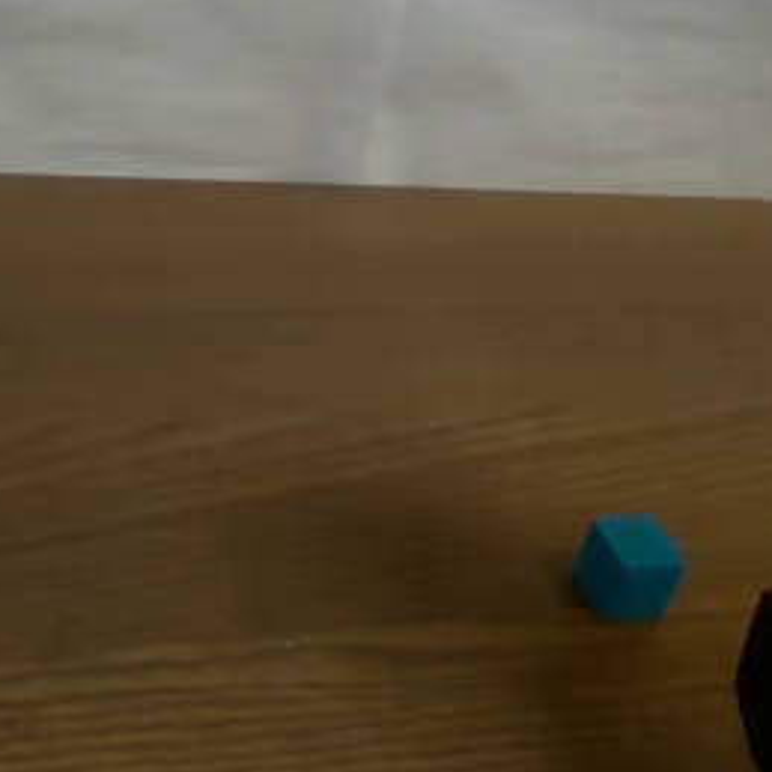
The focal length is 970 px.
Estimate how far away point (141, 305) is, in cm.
50.5
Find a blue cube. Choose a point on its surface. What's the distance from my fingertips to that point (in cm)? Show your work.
Where the fingertips would meet: at (267, 646), depth ~ 9.6 cm
Blue cube: at (633, 558), depth ~ 35.3 cm
Ahead = object depth - fingertip depth = 35.3 - 9.6 = 25.7 cm
Right of the fingertips ~ 13.5 cm
Down from the fingertips ~ 6.3 cm
Straight-line distance = sqrt(ahead**2 + right**2 + down**2) = sqrt(25.7**2 + 13.5**2 + 6.3**2) = 29.7 cm
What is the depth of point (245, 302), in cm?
51.9
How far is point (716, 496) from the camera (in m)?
0.43
